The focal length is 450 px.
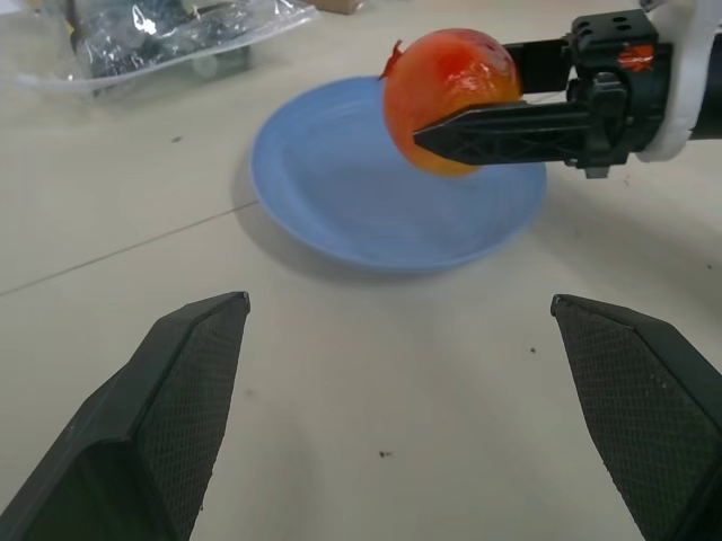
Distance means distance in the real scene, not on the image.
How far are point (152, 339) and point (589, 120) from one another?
18.1 cm

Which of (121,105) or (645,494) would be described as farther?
(121,105)

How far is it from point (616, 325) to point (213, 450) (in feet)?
0.245

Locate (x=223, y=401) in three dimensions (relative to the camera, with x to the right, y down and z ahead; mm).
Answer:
(-26, 25, 85)

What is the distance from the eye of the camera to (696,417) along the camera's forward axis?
6.0 centimetres

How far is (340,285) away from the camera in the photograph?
249 mm

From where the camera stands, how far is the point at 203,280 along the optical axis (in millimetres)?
253

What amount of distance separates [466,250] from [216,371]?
201 mm

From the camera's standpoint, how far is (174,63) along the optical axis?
0.359m

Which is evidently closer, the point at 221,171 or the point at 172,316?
the point at 172,316

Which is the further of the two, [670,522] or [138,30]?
[138,30]

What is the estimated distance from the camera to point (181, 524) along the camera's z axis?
6.6 cm

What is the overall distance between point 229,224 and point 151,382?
0.743 ft

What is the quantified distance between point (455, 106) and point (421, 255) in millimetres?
89

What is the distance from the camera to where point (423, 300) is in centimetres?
24.3

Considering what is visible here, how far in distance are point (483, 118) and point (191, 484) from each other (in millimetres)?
173

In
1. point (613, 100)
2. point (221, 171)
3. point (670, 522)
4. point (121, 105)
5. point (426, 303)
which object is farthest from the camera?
point (121, 105)

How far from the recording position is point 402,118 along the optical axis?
0.702 feet

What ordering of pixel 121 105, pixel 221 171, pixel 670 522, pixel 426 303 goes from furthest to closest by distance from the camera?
pixel 121 105
pixel 221 171
pixel 426 303
pixel 670 522

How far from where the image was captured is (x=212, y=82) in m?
0.394

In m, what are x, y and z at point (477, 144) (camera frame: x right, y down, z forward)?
(0.051, -0.056, 0.196)

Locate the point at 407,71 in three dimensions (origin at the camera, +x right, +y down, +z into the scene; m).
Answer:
(0.022, -0.093, 0.206)

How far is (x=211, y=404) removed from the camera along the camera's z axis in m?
0.079
